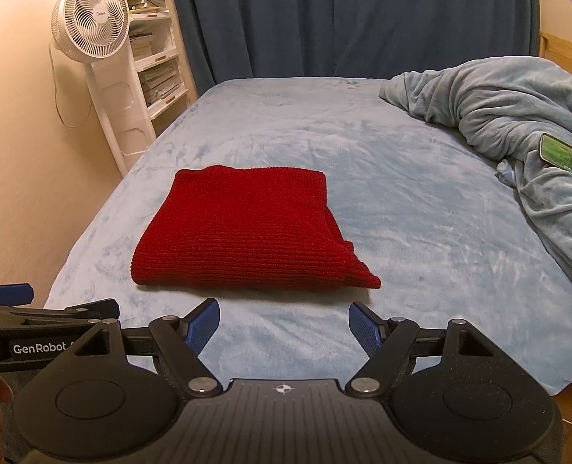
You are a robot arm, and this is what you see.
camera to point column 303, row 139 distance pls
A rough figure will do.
That's 0.72 m.
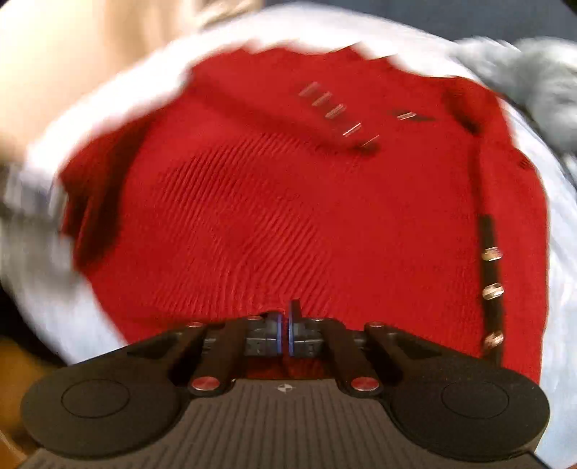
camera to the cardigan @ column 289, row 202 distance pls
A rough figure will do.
That's 0.21 m.
